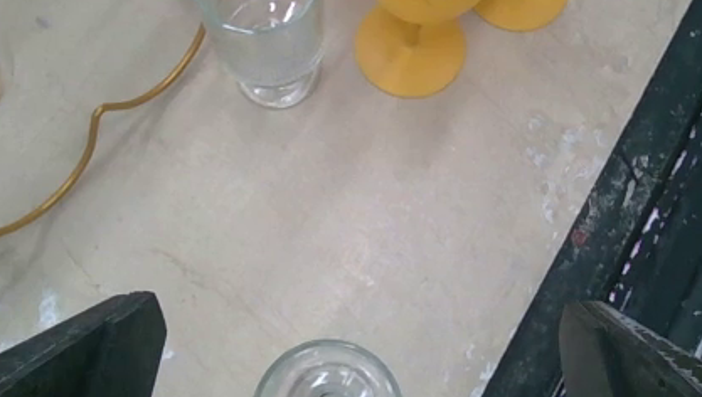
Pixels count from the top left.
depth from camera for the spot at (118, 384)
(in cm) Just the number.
12.9
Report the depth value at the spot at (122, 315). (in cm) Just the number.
13.0
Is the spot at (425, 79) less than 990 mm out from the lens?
Yes
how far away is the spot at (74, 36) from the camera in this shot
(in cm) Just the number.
49.0
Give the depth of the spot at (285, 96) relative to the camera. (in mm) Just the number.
474
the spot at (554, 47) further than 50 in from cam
No
